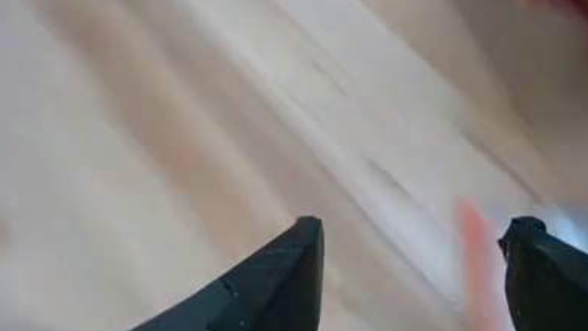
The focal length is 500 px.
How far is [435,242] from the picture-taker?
0.258 metres

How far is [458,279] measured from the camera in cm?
24.8

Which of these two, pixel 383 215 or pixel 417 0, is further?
pixel 417 0

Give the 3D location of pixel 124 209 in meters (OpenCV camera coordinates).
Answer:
(-0.096, 0.025, 0.303)

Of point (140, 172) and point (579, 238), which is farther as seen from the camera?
point (140, 172)

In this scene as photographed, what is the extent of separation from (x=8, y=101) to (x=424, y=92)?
0.271 meters

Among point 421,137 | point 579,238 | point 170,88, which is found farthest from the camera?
point 170,88

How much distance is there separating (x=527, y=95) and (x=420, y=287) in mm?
132

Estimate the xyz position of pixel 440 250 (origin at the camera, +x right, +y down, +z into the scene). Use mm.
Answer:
(78, 45, 255)

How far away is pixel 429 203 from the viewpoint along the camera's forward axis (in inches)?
10.51

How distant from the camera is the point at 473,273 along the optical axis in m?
0.247

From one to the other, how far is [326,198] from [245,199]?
0.153 feet

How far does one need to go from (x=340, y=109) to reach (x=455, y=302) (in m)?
0.130

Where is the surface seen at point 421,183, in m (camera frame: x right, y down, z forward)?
(0.072, 0.010, 0.272)

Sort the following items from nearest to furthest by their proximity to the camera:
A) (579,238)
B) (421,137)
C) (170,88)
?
(579,238) < (421,137) < (170,88)

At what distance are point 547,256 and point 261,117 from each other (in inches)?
9.65

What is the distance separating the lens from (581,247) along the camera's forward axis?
241 millimetres

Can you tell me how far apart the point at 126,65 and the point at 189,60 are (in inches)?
1.68

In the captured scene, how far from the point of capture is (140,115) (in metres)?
0.327

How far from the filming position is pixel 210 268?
0.278 metres

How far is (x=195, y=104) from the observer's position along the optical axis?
32.2 cm

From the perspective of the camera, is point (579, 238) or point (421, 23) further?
point (421, 23)

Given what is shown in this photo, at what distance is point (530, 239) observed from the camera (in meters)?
0.085
